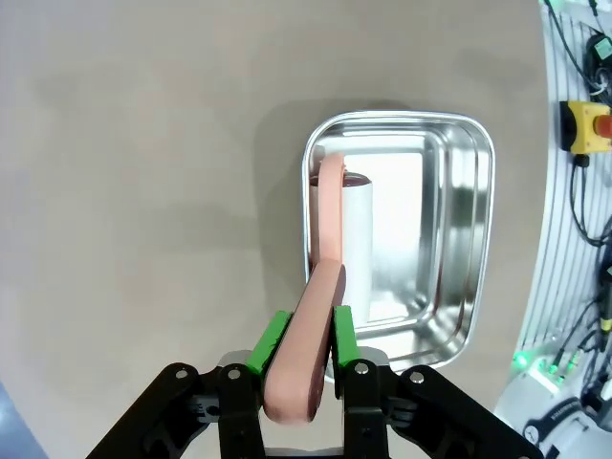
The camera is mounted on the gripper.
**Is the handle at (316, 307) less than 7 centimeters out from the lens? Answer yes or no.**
no

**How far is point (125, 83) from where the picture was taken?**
~20.7 centimeters

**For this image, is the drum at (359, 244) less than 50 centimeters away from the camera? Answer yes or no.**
yes

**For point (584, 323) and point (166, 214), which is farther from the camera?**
point (584, 323)

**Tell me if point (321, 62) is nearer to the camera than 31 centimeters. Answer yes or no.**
yes

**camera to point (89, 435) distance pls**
~28.9 centimeters

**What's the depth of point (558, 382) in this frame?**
~47.4 centimeters

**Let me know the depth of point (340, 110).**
~23.5 centimeters

